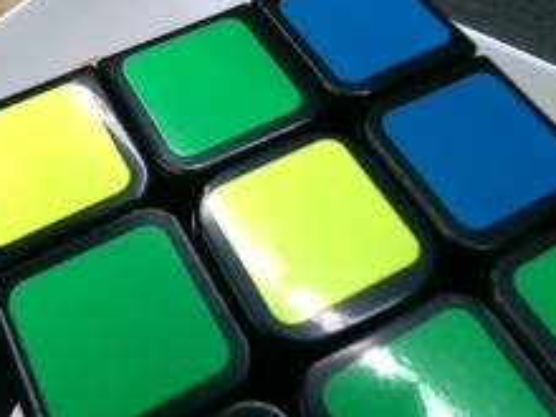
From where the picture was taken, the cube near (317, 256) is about 0.07 meters away.
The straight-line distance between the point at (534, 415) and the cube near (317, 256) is 0.03 meters.
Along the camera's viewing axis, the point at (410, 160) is 0.07 meters out.
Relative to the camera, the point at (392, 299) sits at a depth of 0.07 meters.
